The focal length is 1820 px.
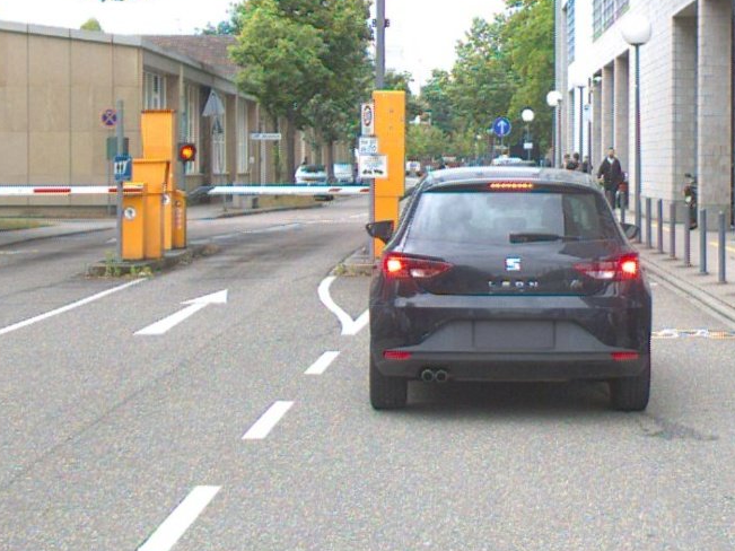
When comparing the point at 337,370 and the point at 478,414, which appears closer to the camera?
the point at 478,414

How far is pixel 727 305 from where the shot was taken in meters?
19.0

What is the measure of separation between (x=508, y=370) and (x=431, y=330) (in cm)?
49

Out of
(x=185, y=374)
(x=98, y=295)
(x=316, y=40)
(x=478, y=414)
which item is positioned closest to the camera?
(x=478, y=414)

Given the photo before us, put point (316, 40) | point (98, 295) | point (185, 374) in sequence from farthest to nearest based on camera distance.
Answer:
1. point (316, 40)
2. point (98, 295)
3. point (185, 374)

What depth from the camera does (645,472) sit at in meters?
9.14

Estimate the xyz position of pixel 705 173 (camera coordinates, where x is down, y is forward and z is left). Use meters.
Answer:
(-2.05, 38.00, -7.12)

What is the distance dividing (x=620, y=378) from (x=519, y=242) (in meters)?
0.94

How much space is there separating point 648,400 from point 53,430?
3435mm

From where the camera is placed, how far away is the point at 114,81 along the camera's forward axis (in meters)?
54.3

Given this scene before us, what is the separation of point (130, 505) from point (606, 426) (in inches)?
131

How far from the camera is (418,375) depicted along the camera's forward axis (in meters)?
10.5

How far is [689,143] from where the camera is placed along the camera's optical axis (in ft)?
142

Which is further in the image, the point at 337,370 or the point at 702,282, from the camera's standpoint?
the point at 702,282

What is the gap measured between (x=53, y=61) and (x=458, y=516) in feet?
157

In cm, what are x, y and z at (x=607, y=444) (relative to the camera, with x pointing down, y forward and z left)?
(89, 1005, -133)

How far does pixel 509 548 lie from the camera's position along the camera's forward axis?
7385 millimetres

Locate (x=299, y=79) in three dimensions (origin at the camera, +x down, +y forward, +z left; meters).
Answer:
(-7.18, 70.50, 2.59)

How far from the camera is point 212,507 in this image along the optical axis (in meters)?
8.32

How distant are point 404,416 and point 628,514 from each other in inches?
116

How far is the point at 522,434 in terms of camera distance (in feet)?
33.9

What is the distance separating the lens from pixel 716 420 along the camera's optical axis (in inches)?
429
